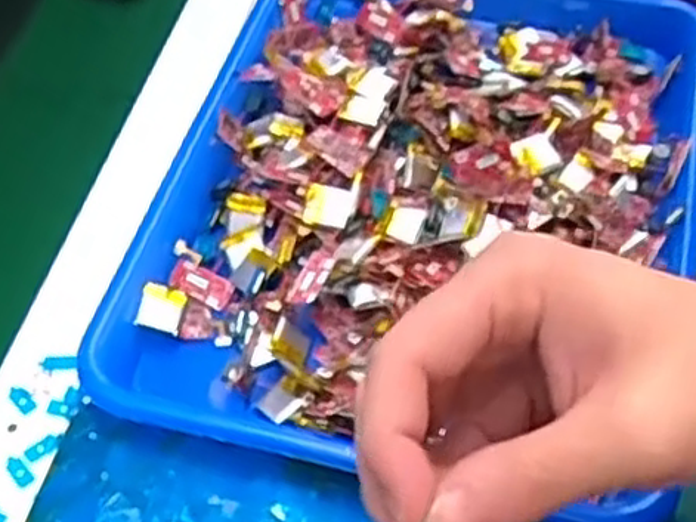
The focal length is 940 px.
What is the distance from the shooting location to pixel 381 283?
405 millimetres

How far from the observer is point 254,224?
0.455 m

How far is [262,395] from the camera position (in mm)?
404

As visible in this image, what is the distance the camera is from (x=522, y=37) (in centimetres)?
52.8

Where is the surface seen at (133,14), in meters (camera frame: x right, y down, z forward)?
(-0.137, -0.156, 0.607)

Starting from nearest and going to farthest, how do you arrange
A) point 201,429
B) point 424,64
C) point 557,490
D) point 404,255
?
point 557,490 → point 201,429 → point 404,255 → point 424,64

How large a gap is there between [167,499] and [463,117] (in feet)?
0.723

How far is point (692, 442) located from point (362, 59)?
34.0 cm

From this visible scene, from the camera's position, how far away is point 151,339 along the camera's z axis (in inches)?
16.36

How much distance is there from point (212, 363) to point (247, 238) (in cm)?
6.6

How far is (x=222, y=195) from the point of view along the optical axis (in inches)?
18.31

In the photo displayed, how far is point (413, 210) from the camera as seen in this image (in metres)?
0.431

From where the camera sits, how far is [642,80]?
50.6 centimetres

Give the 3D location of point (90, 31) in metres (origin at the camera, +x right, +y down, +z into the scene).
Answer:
(-0.165, -0.146, 0.609)

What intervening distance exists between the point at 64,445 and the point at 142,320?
0.064 metres

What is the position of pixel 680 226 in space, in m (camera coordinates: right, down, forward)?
(0.150, -0.015, 0.436)

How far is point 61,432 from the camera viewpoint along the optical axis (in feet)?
1.313

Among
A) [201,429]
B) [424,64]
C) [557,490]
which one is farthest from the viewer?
[424,64]

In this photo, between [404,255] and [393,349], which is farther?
[404,255]

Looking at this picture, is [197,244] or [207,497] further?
[197,244]

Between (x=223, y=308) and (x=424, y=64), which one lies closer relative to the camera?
(x=223, y=308)

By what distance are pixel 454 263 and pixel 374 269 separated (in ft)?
0.119

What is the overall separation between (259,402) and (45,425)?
94mm
